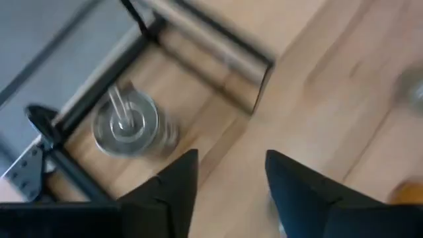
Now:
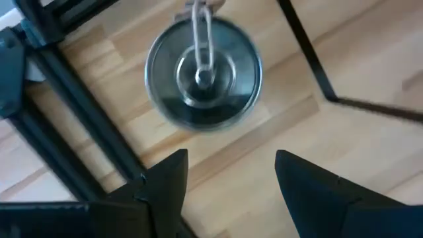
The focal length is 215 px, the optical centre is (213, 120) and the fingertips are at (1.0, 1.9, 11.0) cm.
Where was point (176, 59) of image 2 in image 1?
[109, 120]
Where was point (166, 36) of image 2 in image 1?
[102, 112]
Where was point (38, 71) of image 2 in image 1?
[51, 165]
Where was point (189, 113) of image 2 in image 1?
[128, 147]
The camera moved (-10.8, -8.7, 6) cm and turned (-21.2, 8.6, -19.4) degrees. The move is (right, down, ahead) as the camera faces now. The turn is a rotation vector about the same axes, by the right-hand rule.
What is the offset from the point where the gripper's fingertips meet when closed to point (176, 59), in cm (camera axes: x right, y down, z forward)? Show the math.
Match in image 1: (109, 120)
Lens distortion: small
With the camera's turn undone = (109, 120) rotated by (21.2, -8.6, 19.4) degrees = (74, -16)
Parallax in x = 74 - 176 = -102 px
Pixels from centre = 74 - 213 = -139 px
Depth = (focal length * move right - pixels from centre * move ahead) / parallax = (215 * (-10.8) - (-139) * 6) / (-102) = (-2322 - (-834)) / (-102) = -1488 / (-102) = 14.6 cm
Right of the camera = (x - centre x) * depth / focal length = (176 - 213) * 14.6 / 215 = -2.5 cm
Down from the camera = (y - centre y) * depth / focal length = (59 - 120) * 14.6 / 215 = -4.1 cm
Offset = (right, down, depth) - fingertips = (-2.5, -4.1, 14.6) - (1.0, 1.9, 11.0) = (-3.5, -6.0, 3.6) cm
Would the fingertips close on that exact spot? no
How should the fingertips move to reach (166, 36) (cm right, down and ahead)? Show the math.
Match in image 1: (102, 112)
Lens distortion: small
With the camera's turn undone = (102, 112) rotated by (21.2, -8.6, 19.4) degrees = (66, -31)
Parallax in x = 66 - 166 = -100 px
Pixels from centre = 66 - 213 = -147 px
Depth = (focal length * move right - pixels from centre * move ahead) / parallax = (215 * (-10.8) - (-147) * 6) / (-100) = (-2322 - (-882)) / (-100) = -1440 / (-100) = 14.4 cm
Right of the camera = (x - centre x) * depth / focal length = (166 - 213) * 14.4 / 215 = -3.1 cm
Down from the camera = (y - centre y) * depth / focal length = (36 - 120) * 14.4 / 215 = -5.6 cm
Offset = (right, down, depth) - fingertips = (-3.1, -5.6, 14.4) - (1.0, 1.9, 11.0) = (-4.1, -7.5, 3.4) cm
Would the fingertips close on that exact spot? no
